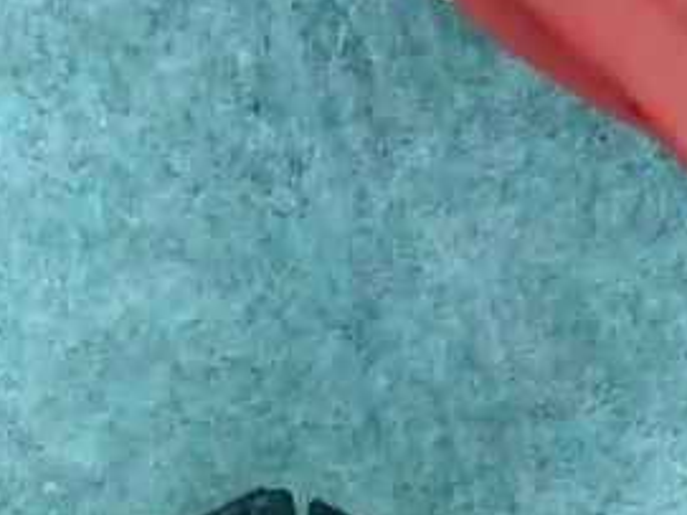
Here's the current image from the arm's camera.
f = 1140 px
> Give me the range from the camera to point (x=95, y=140).
0.214 metres
> What is the distance between point (x=95, y=140) and point (x=551, y=318), measured point to point?
0.092 metres
> Tell me the distance from the camera to point (x=358, y=303).
0.221 metres
> How far into the scene is point (x=206, y=1), counting from the camera?
0.207 metres
